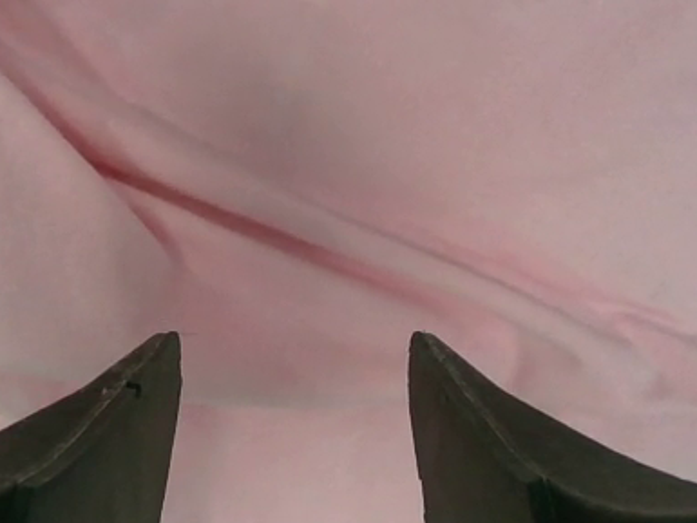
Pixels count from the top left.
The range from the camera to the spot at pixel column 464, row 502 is 10.0 centimetres.
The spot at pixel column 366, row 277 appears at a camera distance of 22.1 centimetres.
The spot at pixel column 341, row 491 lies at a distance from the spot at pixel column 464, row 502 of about 15.1 centimetres.
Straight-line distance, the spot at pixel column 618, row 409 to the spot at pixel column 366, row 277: 10.0 centimetres.
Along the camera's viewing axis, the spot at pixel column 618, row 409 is 24.6 centimetres out.
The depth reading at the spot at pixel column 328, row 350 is 22.7 centimetres.
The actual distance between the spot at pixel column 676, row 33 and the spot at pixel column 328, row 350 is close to 14.0 centimetres.
